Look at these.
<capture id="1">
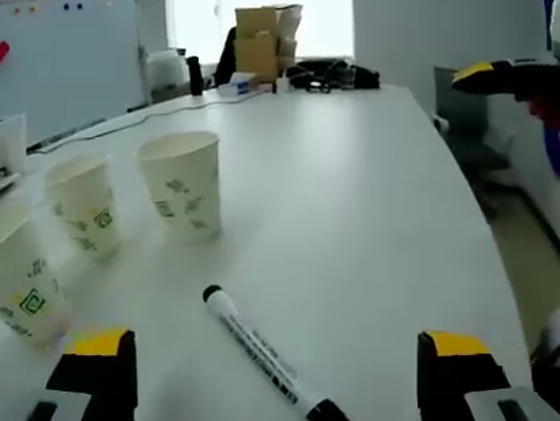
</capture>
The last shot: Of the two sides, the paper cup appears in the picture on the left.
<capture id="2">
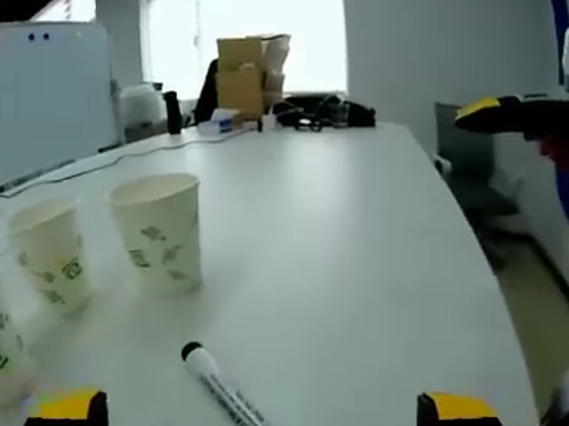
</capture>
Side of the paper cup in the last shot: left.
